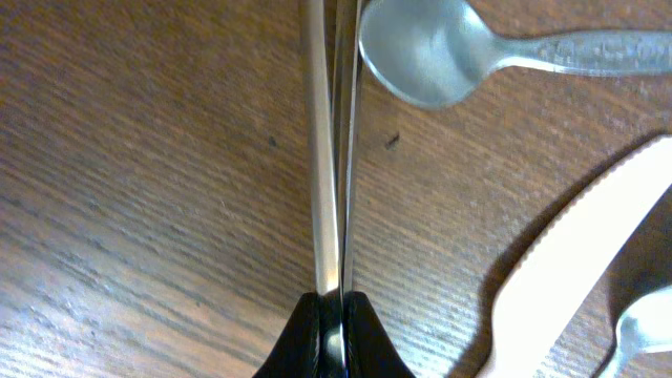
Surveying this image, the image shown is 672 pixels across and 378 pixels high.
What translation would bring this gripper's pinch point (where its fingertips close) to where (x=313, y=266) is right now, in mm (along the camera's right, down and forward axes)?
(-6, -11, 6)

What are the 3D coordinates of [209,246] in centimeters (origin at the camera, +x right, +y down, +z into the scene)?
(-3.7, 1.6, 9.9)

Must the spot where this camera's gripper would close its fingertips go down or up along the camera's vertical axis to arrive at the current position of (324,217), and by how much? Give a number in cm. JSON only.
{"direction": "up", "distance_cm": 2.6}

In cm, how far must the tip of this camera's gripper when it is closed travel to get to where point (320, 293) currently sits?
0.8

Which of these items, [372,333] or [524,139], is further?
[524,139]

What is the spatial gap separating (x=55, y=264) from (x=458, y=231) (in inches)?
4.64

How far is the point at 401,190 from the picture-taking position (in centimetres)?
10.0

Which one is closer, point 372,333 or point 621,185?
point 372,333

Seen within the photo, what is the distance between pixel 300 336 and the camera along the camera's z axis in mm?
68

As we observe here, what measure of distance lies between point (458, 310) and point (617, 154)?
0.068 metres

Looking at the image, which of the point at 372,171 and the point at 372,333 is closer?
the point at 372,333

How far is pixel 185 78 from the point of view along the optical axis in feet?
0.303

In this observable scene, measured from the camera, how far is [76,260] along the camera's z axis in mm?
97

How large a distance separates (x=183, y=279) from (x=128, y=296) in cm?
1.7

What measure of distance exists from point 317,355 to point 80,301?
75 millimetres

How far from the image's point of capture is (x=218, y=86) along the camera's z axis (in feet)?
0.306

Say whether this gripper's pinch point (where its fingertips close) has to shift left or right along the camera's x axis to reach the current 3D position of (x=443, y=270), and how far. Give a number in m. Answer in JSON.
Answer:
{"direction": "right", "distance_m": 0.033}

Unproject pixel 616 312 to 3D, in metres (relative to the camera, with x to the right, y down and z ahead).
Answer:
(0.090, 0.039, 0.108)

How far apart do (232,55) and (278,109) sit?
0.75 inches

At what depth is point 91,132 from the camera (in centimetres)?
9.3

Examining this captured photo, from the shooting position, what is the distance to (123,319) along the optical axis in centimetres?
10.0

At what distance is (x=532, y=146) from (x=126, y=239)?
122mm

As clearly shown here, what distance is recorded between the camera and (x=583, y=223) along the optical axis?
0.102 metres

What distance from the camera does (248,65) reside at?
0.305ft

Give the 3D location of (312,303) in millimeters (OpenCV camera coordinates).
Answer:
(-6, 28, 84)
